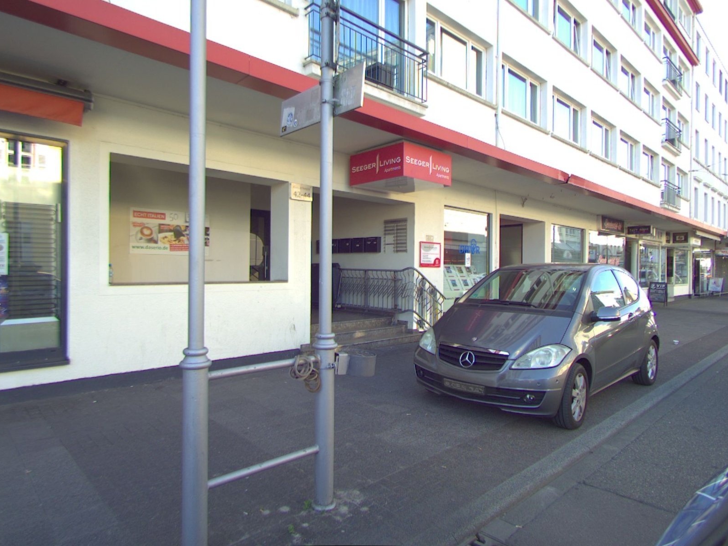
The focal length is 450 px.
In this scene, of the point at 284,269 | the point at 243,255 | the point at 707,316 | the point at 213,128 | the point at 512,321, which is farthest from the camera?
the point at 707,316

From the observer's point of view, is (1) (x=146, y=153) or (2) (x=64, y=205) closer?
(2) (x=64, y=205)

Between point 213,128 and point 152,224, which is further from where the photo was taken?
point 152,224

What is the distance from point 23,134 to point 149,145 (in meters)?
1.27

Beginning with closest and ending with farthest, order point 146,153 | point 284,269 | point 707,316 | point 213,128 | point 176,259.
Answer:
1. point 213,128
2. point 146,153
3. point 284,269
4. point 176,259
5. point 707,316

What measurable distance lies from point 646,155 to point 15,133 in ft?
76.6

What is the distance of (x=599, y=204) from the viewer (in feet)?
46.9

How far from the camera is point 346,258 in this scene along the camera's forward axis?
34.7 feet

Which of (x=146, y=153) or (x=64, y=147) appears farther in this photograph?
(x=146, y=153)

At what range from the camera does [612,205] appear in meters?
14.6

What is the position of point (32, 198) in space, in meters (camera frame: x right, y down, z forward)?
(-3.64, -0.79, 4.83)

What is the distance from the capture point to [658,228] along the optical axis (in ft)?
61.4

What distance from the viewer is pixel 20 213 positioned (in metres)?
4.75

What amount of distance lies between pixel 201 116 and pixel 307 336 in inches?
209

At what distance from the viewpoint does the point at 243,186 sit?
8.62m

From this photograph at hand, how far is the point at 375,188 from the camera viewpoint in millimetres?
8194

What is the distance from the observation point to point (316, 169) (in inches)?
288

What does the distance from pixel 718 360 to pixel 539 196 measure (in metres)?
6.04

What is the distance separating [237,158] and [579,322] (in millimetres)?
4751

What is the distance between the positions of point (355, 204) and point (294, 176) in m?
3.46

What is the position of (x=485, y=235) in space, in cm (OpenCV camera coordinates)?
(303, -91, 1139)

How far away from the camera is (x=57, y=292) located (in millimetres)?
4964

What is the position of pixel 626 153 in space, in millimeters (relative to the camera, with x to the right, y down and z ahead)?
(10896, -4777, 19129)
